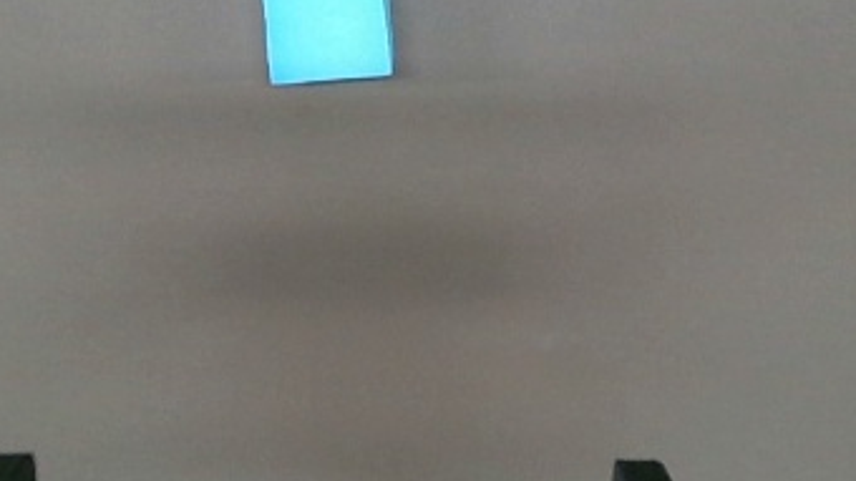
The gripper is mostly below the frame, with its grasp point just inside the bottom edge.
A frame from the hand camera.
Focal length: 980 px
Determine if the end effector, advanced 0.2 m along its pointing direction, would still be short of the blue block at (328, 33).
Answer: Yes.
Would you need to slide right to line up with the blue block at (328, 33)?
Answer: No.
